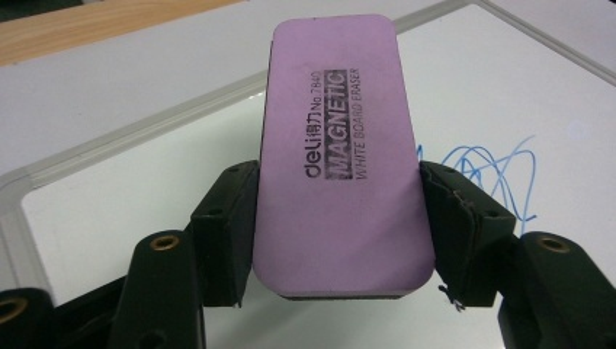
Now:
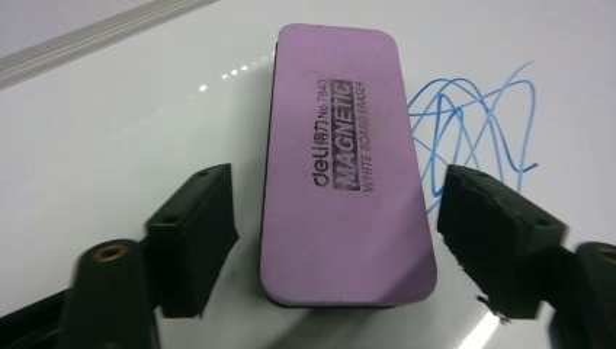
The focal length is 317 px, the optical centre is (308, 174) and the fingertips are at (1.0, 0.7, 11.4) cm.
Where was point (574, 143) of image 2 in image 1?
[565, 201]
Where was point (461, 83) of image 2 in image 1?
[479, 150]
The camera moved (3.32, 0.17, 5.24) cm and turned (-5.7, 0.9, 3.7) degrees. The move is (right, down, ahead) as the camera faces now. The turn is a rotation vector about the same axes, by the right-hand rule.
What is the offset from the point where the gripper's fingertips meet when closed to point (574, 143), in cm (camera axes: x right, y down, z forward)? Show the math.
Match in image 1: (565, 201)
Lens distortion: small
Corrected for the turn = (565, 201) rotated by (5.7, -0.9, -3.7) degrees = (557, 153)
Shift in x = 557 - 574 = -17 px
Pixels from centre = 557 - 308 = 249 px
Depth = (focal length * move right - pixels from centre * move ahead) / shift = (317 * 3.32 - 249 * 5.24) / (-17) = (1052.44 - 1304.76) / (-17) = -252.32 / (-17) = 14.8 cm
Right of the camera: about 12.6 cm
Down from the camera: about -1.5 cm
From the fingertips = (right, down, depth) - fingertips = (12.6, -1.5, 14.8) - (1.0, 0.7, 11.4) = (11.6, -2.2, 3.4) cm
Between the fingers? no
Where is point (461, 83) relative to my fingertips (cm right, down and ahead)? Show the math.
Match in image 1: (479, 150)
Lens distortion: small
Corrected for the turn = (479, 150) rotated by (5.7, -0.9, -3.7) degrees = (472, 107)
Shift in y = 107 - 83 = 24 px
Pixels from centre = 107 - 174 = -67 px
Depth = (focal length * move down - pixels from centre * move ahead) / shift = (317 * 0.17 - (-67) * 5.24) / 24 = (53.89 - (-351.08)) / 24 = 404.97 / 24 = 16.9 cm
Right of the camera = (x - centre x) * depth / focal length = (461 - 308) * 16.9 / 317 = 8.2 cm
Down from the camera = (y - centre y) * depth / focal length = (83 - 174) * 16.9 / 317 = -4.9 cm
From the fingertips = (right, down, depth) - fingertips = (8.2, -4.9, 16.9) - (1.0, 0.7, 11.4) = (7.2, -5.6, 5.5) cm
Between the fingers? no
